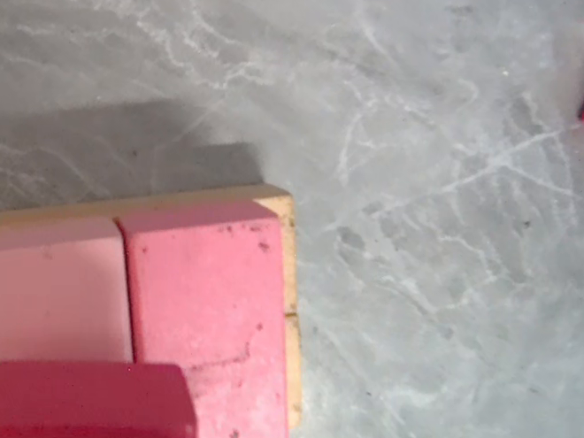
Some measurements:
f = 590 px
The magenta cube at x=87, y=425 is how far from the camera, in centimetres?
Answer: 7.8 cm
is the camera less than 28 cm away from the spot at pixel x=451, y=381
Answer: yep
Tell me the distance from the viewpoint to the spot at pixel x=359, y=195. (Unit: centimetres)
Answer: 15.6 cm
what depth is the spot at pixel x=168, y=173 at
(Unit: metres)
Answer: 0.134 m
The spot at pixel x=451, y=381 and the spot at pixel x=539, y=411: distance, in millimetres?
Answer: 27 mm
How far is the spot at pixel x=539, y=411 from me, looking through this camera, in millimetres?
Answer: 192 mm
